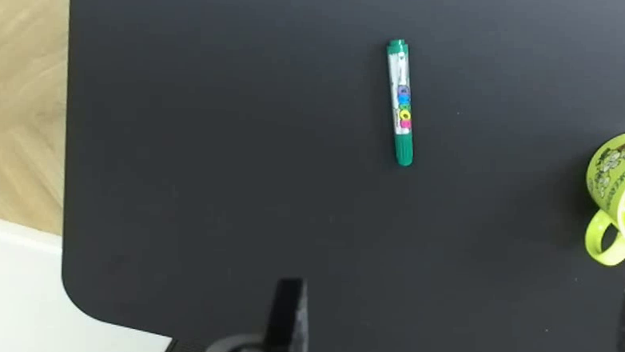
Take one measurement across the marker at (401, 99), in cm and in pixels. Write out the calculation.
Actual span ≈ 11.6 cm
Edges: (396, 40), (407, 164)
Apparent span = √((407 − 396)² + (164 − 40)²) = 124 px
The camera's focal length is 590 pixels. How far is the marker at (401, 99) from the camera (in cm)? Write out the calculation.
Depth = focal length × actual span ÷ apparent span = 590 × 11.6 ÷ 124 = 55.2 cm
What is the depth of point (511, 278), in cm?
63.8
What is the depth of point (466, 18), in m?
0.53
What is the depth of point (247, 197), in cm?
61.9
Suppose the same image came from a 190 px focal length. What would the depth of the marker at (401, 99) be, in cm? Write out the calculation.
Depth = focal length × actual span ÷ apparent span = 190 × 11.6 ÷ 124 = 17.8 cm
